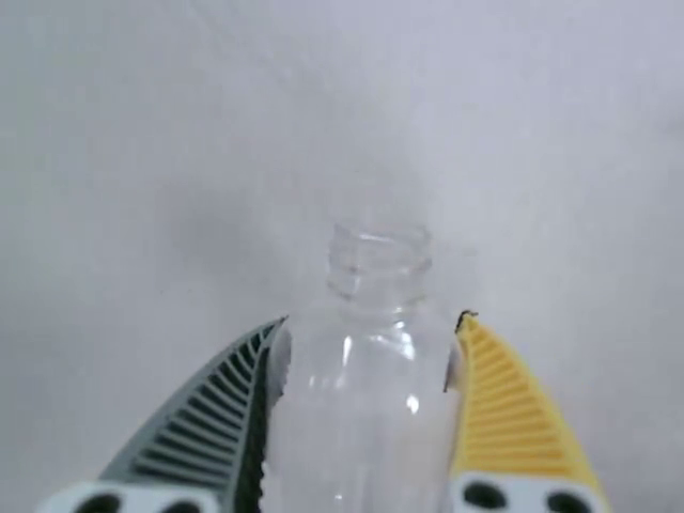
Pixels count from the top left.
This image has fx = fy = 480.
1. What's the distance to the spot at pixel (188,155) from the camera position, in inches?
Maybe 5.2 inches.
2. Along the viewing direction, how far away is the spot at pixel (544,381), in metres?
0.144 metres.
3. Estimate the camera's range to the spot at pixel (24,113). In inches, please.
It's about 5.1 inches away.
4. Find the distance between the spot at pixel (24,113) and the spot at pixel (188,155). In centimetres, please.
My estimate is 4.5 centimetres.
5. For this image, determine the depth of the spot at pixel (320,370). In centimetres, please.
It's 11.7 centimetres away.
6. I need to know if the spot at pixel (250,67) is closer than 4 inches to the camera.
No.
